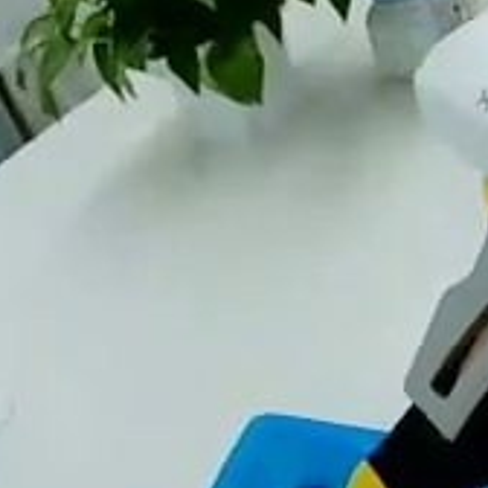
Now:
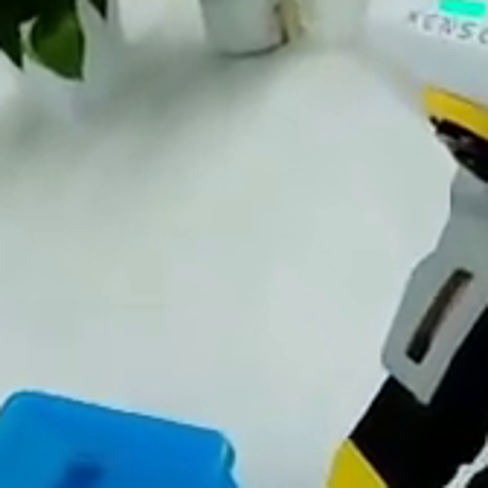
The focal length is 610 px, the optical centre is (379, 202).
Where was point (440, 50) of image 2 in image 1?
moved
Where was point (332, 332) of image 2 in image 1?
out of view
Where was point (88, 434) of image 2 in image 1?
[328, 453]
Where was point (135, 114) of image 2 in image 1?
[309, 138]
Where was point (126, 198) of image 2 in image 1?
[318, 222]
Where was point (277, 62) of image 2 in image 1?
hidden
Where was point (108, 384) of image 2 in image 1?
[330, 405]
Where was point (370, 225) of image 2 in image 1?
out of view
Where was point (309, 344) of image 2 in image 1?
out of view
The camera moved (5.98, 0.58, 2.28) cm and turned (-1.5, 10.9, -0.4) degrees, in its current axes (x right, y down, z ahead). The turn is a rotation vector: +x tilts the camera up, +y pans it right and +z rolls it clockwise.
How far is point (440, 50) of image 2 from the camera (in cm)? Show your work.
Same point in image 1: it moved, so can't triangulate
Depth by eye ≈ 8.5 cm
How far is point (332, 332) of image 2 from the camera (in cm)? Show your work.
Same point in image 1: out of view, so can't triangulate
Depth by eye ≈ 32.4 cm
